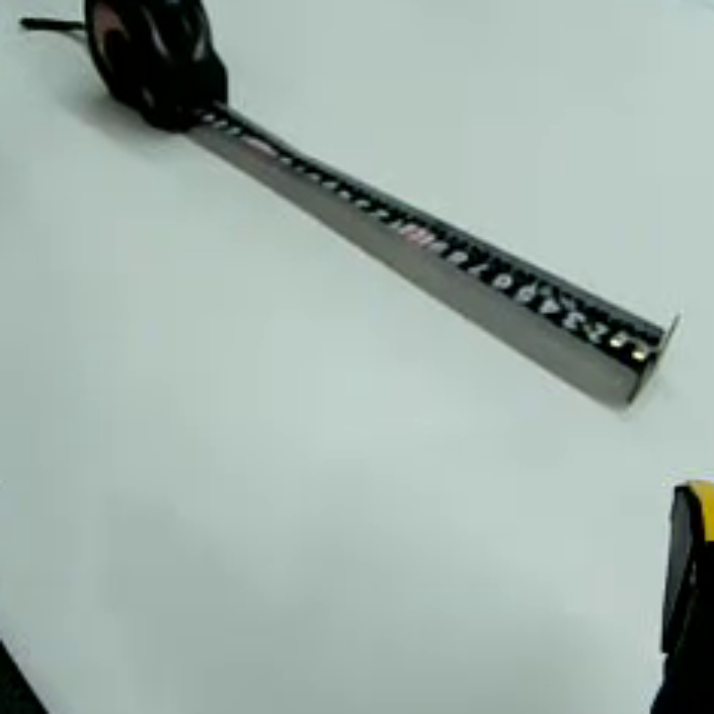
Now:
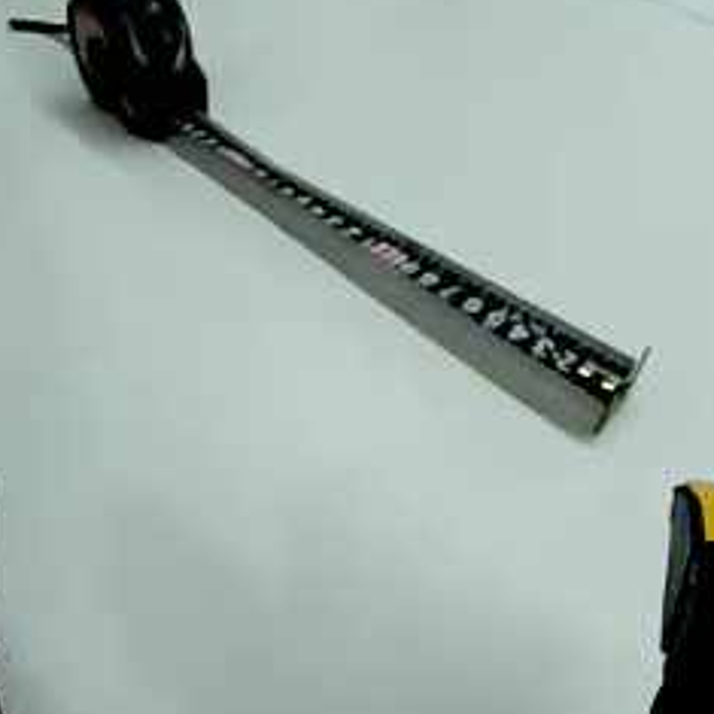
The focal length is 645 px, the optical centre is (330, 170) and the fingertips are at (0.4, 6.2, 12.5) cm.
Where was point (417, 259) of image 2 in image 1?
[445, 239]
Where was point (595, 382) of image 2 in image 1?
[626, 352]
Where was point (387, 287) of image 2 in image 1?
[416, 267]
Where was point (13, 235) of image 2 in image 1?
[35, 227]
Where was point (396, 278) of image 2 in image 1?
[425, 258]
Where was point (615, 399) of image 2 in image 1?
[646, 368]
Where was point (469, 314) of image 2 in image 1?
[500, 290]
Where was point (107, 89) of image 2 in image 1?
[126, 82]
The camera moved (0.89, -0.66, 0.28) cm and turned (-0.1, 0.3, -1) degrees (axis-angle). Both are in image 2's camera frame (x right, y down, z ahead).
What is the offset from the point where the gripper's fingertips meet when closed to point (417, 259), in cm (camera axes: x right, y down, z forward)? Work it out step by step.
Match in image 1: (445, 239)
Lens distortion: small
Without the rotation = (445, 239) rotated by (0.1, -0.3, 1) degrees = (440, 240)
Disparity in x = 440 − 417 = 23 px
Pixels from centre = 440 − 330 = 110 px
Depth = (focal length × move right − pixels from centre × move ahead) / disparity = (645 × 0.89 − 110 × 0.28) / 23 = (574.05 − 30.8) / 23 = 543.25 / 23 = 23.6 cm
Right of the camera = (x − centre x) × depth / focal length = (417 − 330) × 23.6 / 645 = 3.2 cm
Down from the camera = (y − centre y) × depth / focal length = (259 − 170) × 23.6 / 645 = 3.3 cm
Offset = (right, down, depth) − fingertips = (3.2, 3.3, 23.6) − (0.4, 6.2, 12.5) = (2.8, -2.9, 11.1) cm
If I closed now, would that point be between the fingertips? no
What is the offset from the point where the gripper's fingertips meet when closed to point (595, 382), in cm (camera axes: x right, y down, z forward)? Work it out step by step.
Match in image 1: (626, 352)
Lens distortion: large, but it mostly cancels out here
Without the rotation = (626, 352) rotated by (0.1, -0.3, 1) degrees = (619, 355)
Disparity in y = 355 − 382 = -27 px
Pixels from centre = 355 − 170 = 185 px
Depth = (focal length × move down − pixels from centre × move ahead) / disparity = (645 × (-0.66) − 185 × 0.28) / (-27) = (-425.7 − 51.8) / (-27) = -477.5 / (-27) = 17.7 cm
Right of the camera ≈ 8.0 cm
Down from the camera ≈ 6.4 cm
Offset = (right, down, depth) − fingertips = (8.0, 6.4, 17.7) − (0.4, 6.2, 12.5) = (7.6, 0.2, 5.2) cm
If I closed now, would that point be between the fingertips? no
